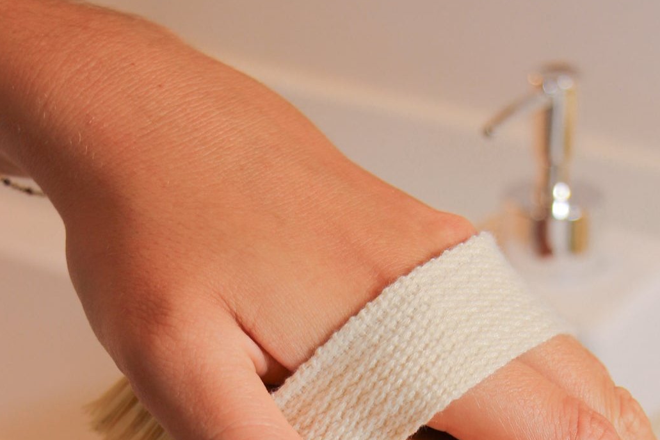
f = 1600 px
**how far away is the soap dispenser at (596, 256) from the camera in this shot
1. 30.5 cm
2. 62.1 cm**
2.

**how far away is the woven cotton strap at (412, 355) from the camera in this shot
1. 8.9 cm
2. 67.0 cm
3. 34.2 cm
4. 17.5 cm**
3.

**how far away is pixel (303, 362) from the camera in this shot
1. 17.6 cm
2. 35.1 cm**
2.

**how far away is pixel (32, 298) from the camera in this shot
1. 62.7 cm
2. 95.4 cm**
1.

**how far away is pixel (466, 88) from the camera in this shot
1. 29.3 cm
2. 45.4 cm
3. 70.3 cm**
3.

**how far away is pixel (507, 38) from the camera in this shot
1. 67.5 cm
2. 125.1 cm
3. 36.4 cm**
1.

